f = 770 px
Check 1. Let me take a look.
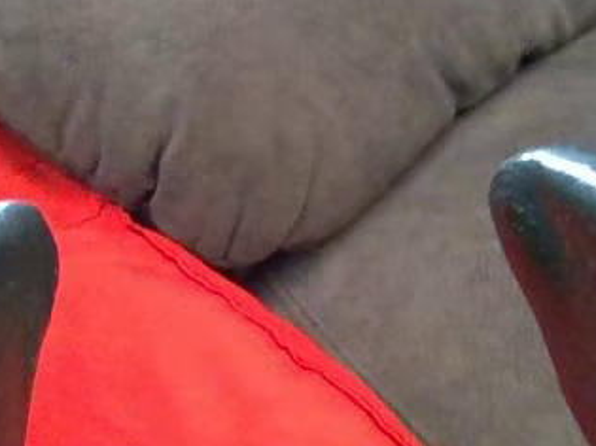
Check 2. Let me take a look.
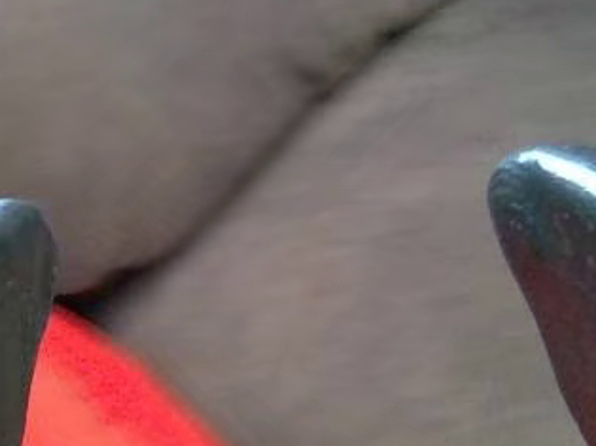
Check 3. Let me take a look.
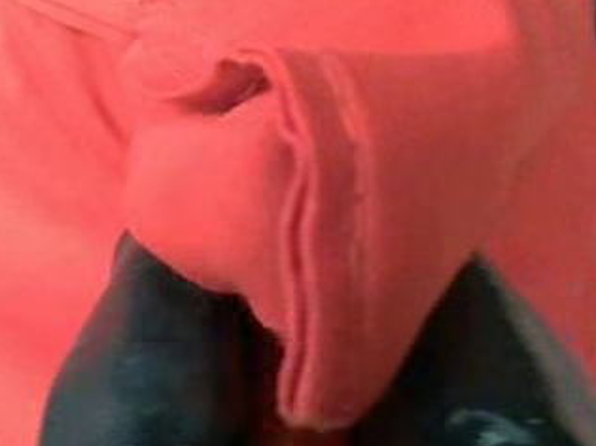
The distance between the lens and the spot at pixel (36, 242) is 114 millimetres.
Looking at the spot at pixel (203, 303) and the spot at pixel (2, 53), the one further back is the spot at pixel (2, 53).
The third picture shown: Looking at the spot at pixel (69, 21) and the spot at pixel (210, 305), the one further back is the spot at pixel (69, 21).
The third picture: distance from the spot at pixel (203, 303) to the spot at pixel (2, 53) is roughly 77 millimetres
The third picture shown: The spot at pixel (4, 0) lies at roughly 122 millimetres from the camera.
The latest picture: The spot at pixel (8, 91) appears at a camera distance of 119 millimetres.
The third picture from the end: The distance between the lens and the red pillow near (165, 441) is 227 millimetres.
